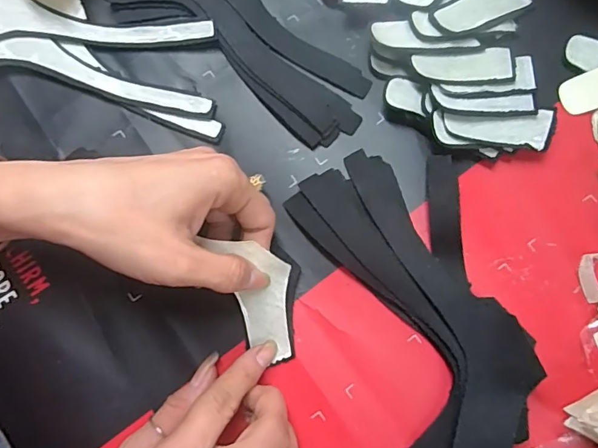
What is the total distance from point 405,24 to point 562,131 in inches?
4.89

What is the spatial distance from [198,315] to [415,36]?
22.5cm

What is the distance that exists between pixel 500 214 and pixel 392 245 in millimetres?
75

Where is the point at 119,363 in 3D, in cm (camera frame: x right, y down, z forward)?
(-10.5, 8.2, 28.2)

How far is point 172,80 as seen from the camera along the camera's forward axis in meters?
0.32

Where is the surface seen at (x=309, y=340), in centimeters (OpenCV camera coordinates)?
(0.7, 7.0, 27.9)

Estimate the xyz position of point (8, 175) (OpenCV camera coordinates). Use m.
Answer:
(-0.131, -0.022, 0.222)

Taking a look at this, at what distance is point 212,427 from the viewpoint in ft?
0.77

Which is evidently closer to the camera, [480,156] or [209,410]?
[209,410]

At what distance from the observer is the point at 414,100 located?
290 mm

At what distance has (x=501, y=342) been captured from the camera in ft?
0.81

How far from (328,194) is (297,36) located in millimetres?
118

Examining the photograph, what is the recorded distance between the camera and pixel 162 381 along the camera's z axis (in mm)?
277

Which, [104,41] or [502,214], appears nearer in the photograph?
[502,214]

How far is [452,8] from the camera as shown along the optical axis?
0.987ft

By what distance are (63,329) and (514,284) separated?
0.27 m

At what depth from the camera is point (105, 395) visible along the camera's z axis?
27.7 centimetres

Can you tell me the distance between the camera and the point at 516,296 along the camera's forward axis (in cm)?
27.0

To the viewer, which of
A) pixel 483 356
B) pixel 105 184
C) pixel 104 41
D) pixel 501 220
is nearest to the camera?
pixel 105 184

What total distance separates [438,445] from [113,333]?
19.9 centimetres

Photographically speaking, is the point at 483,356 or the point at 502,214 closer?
the point at 483,356

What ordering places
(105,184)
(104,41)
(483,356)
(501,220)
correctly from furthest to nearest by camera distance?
1. (104,41)
2. (501,220)
3. (483,356)
4. (105,184)

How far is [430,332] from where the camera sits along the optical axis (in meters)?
0.26
